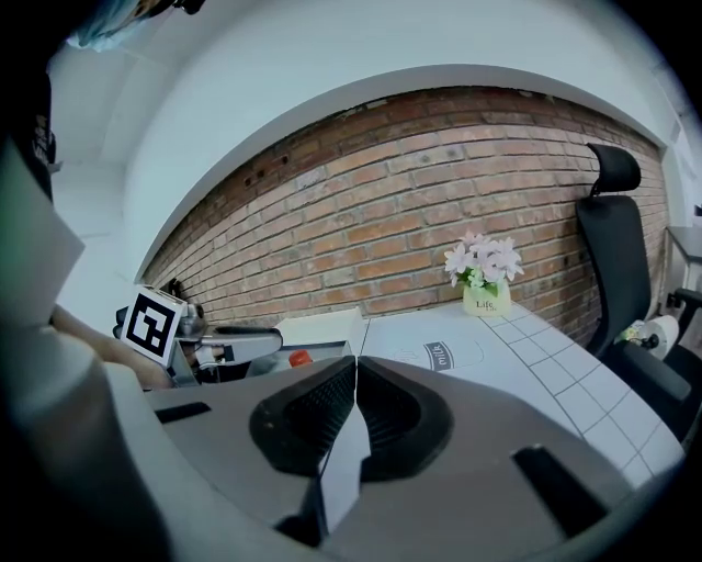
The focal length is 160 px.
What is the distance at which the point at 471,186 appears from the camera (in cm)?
39.4

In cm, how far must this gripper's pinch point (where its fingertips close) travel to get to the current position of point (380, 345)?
30.6

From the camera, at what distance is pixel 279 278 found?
61.4 centimetres

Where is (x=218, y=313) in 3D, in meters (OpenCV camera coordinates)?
(-0.765, 0.202, 0.779)

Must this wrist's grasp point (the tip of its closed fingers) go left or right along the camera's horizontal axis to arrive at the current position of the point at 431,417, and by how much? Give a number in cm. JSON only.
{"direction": "right", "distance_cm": 3.2}

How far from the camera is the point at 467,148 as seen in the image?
0.368 meters

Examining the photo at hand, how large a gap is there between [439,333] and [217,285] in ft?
3.273

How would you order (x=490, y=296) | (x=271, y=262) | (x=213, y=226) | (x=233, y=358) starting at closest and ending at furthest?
1. (x=233, y=358)
2. (x=490, y=296)
3. (x=271, y=262)
4. (x=213, y=226)

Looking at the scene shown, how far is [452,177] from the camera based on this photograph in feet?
1.322

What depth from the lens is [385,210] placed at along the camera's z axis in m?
0.472

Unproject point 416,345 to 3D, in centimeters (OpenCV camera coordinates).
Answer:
(14.0, 15.0, 34.2)

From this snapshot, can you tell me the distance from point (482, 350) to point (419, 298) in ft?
0.859

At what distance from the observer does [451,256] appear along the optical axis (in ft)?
1.107

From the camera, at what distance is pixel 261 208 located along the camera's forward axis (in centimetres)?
57.2

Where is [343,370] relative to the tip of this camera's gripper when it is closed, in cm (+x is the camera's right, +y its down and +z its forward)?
(0.2, -0.4, -2.6)

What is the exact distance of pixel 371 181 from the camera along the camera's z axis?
1.522ft

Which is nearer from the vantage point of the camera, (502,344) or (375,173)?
(502,344)

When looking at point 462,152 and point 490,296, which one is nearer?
point 490,296

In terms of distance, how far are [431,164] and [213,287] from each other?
3.676 ft

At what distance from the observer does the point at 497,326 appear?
0.291 m

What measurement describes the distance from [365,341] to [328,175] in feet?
1.710

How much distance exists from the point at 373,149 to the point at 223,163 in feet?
1.784

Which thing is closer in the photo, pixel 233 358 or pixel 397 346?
pixel 233 358

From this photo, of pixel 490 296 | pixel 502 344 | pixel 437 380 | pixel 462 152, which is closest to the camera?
pixel 437 380

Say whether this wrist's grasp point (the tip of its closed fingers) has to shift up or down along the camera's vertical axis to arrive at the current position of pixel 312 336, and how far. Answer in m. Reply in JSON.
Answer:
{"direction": "down", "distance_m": 0.080}

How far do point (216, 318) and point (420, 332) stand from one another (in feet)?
3.481

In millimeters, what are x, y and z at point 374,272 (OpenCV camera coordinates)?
(66, -16, 518)
